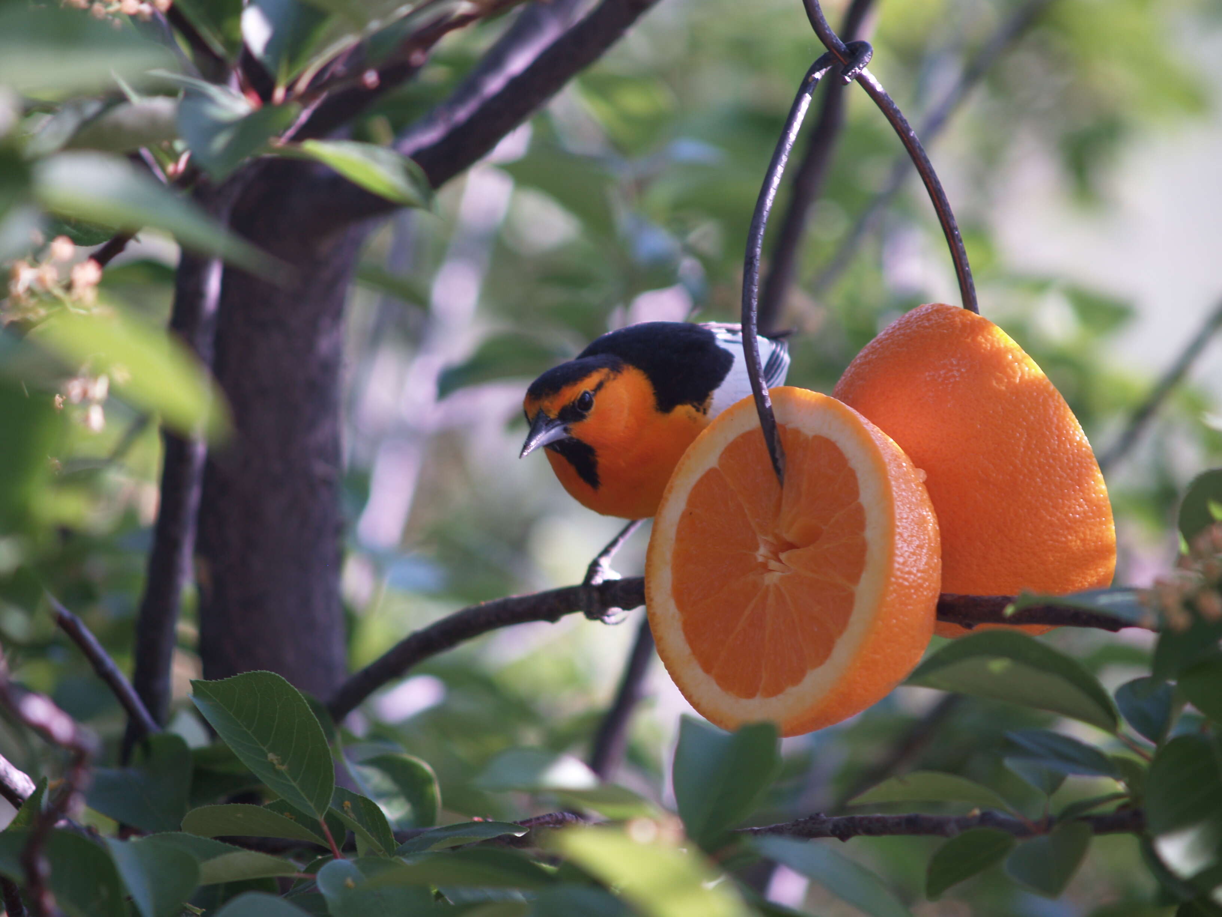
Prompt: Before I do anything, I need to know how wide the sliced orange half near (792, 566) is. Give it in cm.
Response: 7cm

